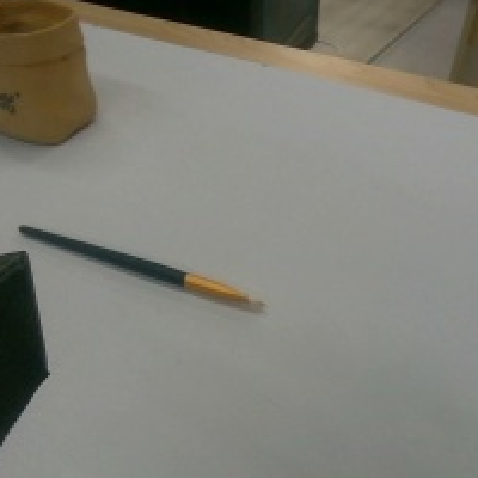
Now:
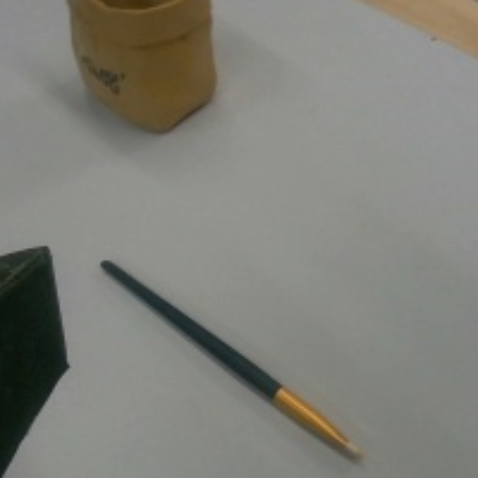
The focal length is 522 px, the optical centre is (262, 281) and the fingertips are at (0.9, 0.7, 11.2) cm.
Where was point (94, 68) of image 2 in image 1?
out of view
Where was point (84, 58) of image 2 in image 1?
out of view
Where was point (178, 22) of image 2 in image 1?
[58, 45]
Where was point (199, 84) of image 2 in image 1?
[83, 101]
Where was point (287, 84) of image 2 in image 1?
[157, 105]
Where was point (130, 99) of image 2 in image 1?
[25, 115]
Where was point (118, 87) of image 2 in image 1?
[14, 106]
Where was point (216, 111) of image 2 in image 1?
[100, 128]
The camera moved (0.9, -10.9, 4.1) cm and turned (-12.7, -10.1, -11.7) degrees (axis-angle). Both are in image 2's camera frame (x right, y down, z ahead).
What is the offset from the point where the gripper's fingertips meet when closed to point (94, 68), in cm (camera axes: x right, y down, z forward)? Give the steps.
Match in image 1: out of view, so can't triangulate
Depth ≈ 29.0 cm
Right of the camera ≈ -9.4 cm
Down from the camera ≈ -12.0 cm
From the fingertips = (right, down, depth) - fingertips = (-9.4, -12.0, 29.0) - (0.9, 0.7, 11.2) = (-10.3, -12.7, 17.8) cm
Would closing now pinch that exact spot? no
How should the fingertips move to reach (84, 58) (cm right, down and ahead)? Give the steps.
Match in image 1: out of view, so can't triangulate
Depth ≈ 29.2 cm
Right of the camera = (x - centre x) * depth / focal length = (84 - 262) * 29.2 / 522 = -10.0 cm
Down from the camera = (y - centre y) * depth / focal length = (58 - 281) * 29.2 / 522 = -12.5 cm
From the fingertips = (right, down, depth) - fingertips = (-10.0, -12.5, 29.2) - (0.9, 0.7, 11.2) = (-10.9, -13.2, 18.0) cm
Would closing now pinch that exact spot? no
